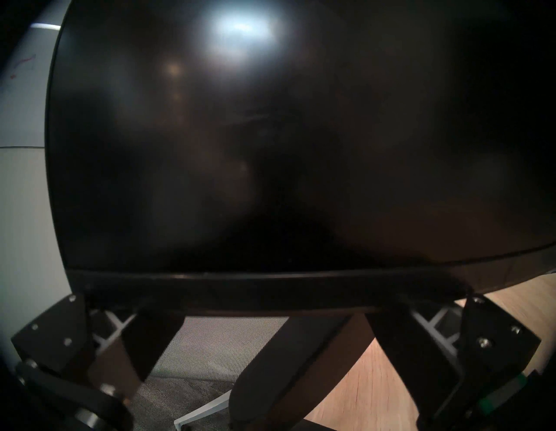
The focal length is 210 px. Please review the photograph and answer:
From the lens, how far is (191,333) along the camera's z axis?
64.1 cm

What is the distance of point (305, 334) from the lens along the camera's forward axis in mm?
142

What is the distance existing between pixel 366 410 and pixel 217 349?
1.776 ft

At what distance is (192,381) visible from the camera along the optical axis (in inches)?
39.80

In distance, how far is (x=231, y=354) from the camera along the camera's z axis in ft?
1.964

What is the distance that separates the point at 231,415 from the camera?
0.399 ft

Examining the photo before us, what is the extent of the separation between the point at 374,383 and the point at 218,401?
833 millimetres

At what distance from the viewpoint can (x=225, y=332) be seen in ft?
2.168

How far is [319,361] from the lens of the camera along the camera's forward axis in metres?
0.127

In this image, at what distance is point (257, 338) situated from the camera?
2.086 feet

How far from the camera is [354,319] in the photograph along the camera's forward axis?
0.137m

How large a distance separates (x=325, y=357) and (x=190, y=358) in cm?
62.9

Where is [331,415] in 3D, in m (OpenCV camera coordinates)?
(0.059, 0.219, 0.192)

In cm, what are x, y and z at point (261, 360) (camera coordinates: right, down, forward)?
(-1.1, 10.7, 14.5)

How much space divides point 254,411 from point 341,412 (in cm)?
14.9

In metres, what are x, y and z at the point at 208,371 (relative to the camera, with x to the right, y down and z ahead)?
(-0.197, 0.456, 0.555)
